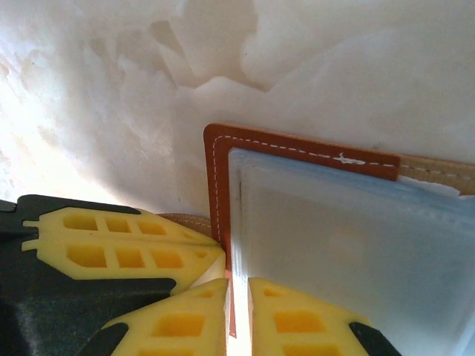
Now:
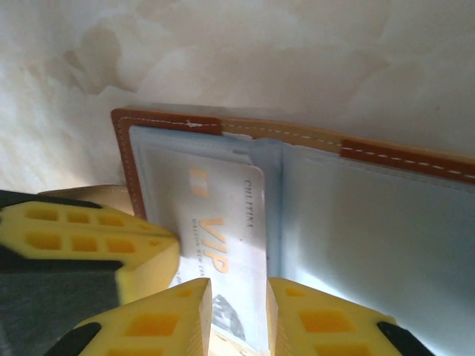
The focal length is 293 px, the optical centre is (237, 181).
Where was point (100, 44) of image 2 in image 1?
[219, 14]
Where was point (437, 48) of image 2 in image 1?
out of view
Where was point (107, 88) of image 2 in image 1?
[216, 80]
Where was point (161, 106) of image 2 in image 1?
[309, 116]
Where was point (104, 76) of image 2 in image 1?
[214, 61]
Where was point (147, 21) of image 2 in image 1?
out of view
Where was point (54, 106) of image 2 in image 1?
[121, 96]
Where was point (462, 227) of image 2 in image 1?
out of view
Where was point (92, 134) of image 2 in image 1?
[173, 139]
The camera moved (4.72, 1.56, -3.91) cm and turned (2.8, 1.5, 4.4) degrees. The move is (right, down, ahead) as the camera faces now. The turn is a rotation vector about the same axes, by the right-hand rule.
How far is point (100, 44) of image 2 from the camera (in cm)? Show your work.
Same point in image 1: (219, 14)
Lens distortion: small
Without the rotation = (219, 14) rotated by (-2.8, -1.5, -4.4) degrees = (200, 34)
Disparity in x = 200 - 100 = 100 px
Pixels from centre = 200 - 237 = -37 px
Depth = (focal length * move right - pixels from centre * move ahead) / disparity = (293 * 4.72 - (-37) * (-3.91)) / 100 = (1382.96 - 144.67) / 100 = 1238.29 / 100 = 12.4 cm
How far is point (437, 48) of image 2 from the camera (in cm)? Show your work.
Same point in image 1: out of view, so can't triangulate
Estimated depth ~ 6.8 cm
